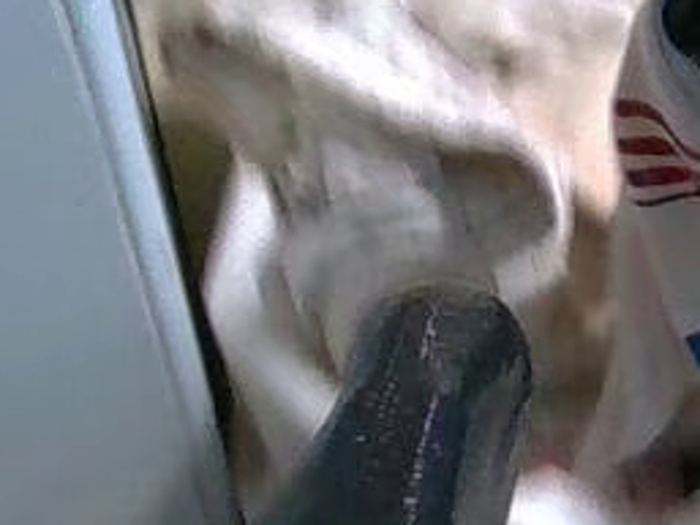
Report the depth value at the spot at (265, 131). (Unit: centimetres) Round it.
About 39cm.
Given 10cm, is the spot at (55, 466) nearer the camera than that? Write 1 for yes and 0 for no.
0
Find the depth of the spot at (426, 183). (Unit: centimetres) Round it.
That's 38cm.
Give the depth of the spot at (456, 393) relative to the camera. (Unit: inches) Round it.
Looks like 3in.
